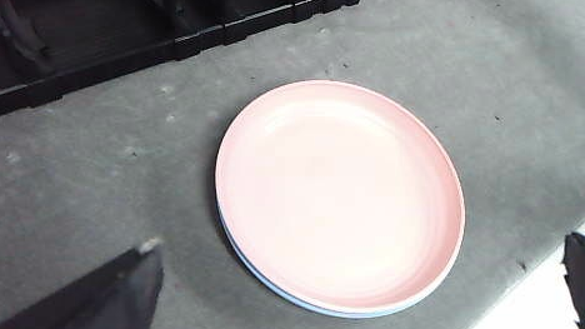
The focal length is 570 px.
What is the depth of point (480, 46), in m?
0.653
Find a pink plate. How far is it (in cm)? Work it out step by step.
Position in the image: (339, 194)
Opposite edges: (219, 152), (460, 243)
Size in pixels = sqrt((460 - 219)^2 + (243 - 152)^2) = 258 px
Real size ≈ 19.9 cm
Distance = focal length * real size / size in pixels = 570 * 19.9 / 258 = 44.0 cm
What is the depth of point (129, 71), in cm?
48.1
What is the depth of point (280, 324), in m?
0.397
